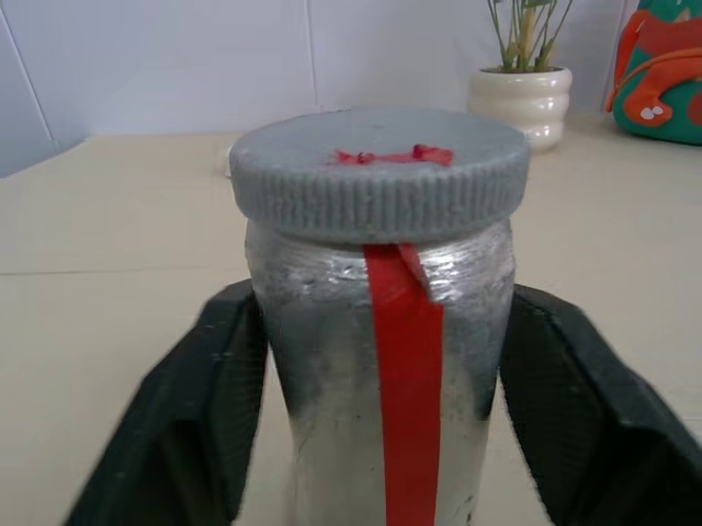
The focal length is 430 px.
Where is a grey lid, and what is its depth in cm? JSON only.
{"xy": [377, 171], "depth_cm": 5.8}
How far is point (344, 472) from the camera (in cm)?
7.6
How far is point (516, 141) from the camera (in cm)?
6.8
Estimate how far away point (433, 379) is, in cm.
6.6
